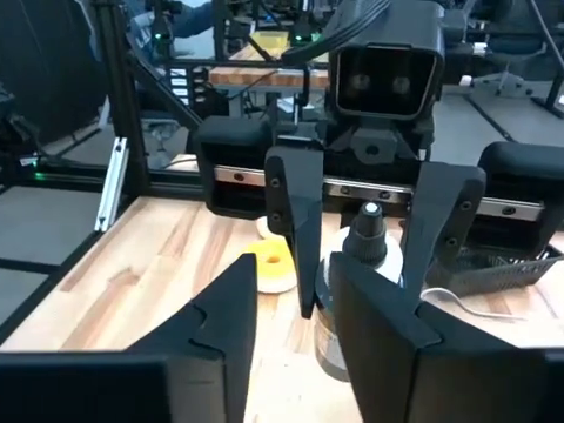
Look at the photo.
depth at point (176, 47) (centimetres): 179
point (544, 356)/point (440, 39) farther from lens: point (440, 39)
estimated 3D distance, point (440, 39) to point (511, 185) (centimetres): 8
